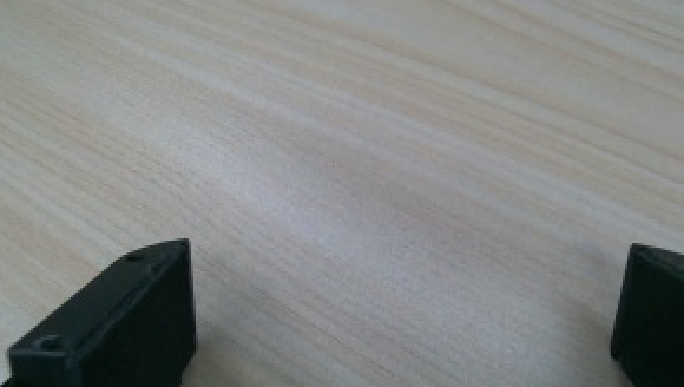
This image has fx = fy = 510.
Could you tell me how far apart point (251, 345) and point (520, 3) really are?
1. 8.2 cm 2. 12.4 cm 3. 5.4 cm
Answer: 2
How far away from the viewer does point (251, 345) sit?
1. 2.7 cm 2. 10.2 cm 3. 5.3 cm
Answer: 2
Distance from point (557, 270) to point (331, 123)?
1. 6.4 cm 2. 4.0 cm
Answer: 1
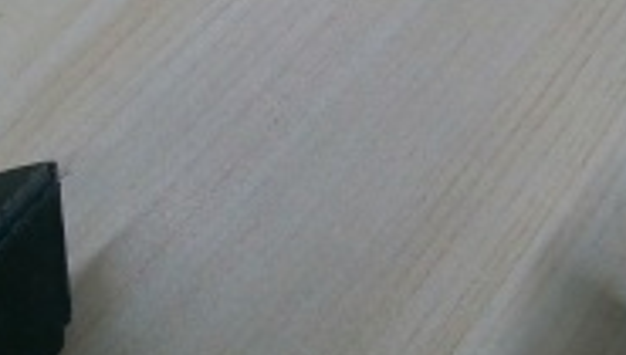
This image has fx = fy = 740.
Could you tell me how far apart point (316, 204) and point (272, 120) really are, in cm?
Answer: 1.6 cm.
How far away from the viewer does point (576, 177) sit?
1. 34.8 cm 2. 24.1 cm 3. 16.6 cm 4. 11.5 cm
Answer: 4
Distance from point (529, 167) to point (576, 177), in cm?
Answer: 0.7 cm.
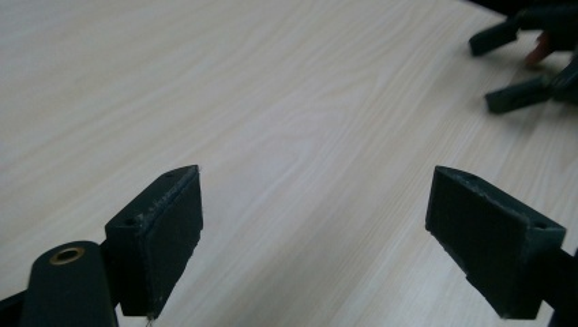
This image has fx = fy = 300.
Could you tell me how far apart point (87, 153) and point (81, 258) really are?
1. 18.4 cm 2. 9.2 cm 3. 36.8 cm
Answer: 1
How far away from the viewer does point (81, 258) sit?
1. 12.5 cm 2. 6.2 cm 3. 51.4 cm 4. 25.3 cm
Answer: 2
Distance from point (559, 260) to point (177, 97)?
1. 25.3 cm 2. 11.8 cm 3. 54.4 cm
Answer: 1
